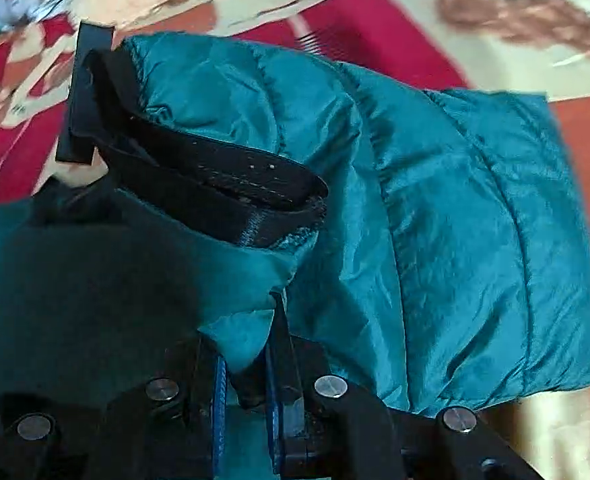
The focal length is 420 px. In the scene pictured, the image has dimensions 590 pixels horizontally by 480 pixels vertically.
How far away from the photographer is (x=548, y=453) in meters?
0.157

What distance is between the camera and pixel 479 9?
38.7 cm

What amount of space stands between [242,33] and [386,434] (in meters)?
0.575

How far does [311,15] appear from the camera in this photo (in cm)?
50.0

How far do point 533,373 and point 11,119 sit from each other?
87.0 cm

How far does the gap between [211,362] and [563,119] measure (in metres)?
0.328

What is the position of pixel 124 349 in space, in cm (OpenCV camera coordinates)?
(-9.5, 6.5, 21.9)

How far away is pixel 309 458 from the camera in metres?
0.070

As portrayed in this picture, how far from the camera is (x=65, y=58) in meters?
0.768

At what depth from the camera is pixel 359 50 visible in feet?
1.310

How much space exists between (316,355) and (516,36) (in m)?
0.412

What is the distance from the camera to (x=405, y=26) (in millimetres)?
403

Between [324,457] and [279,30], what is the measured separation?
0.539 metres

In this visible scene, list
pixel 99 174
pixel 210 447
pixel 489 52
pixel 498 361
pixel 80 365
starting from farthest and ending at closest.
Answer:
pixel 99 174
pixel 489 52
pixel 80 365
pixel 498 361
pixel 210 447

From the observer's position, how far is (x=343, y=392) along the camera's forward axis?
80mm

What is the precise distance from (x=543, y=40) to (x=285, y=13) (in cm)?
36.2

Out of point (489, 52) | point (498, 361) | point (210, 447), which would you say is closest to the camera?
point (210, 447)

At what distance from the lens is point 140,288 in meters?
0.242

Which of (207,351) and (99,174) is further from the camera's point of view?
(99,174)

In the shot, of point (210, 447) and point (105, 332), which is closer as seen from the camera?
point (210, 447)

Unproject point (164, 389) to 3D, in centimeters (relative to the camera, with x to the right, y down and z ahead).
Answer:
(-2.5, 3.1, 7.7)

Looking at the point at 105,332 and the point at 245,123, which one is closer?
the point at 245,123

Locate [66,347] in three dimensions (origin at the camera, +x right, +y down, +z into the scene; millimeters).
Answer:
(-142, 72, 229)
